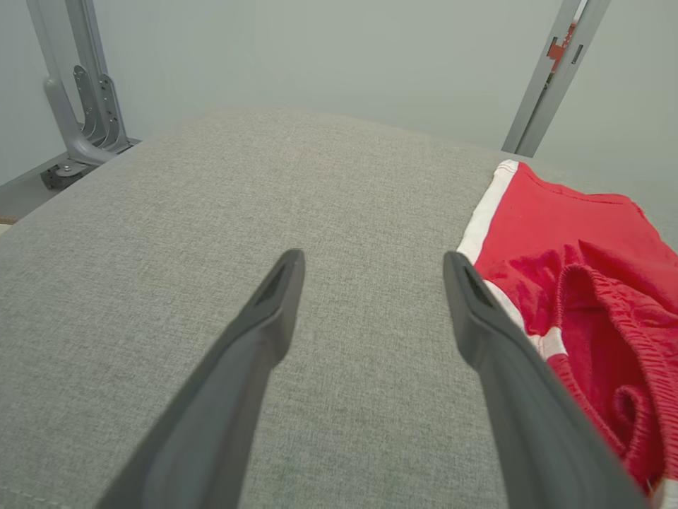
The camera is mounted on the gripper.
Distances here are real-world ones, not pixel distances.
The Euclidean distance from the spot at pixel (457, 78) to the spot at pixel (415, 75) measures 8.6 cm.
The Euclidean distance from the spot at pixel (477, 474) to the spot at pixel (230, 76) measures 87.5 cm.
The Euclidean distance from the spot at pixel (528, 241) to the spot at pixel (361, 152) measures 20.1 cm.
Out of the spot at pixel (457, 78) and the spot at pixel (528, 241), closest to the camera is the spot at pixel (528, 241).
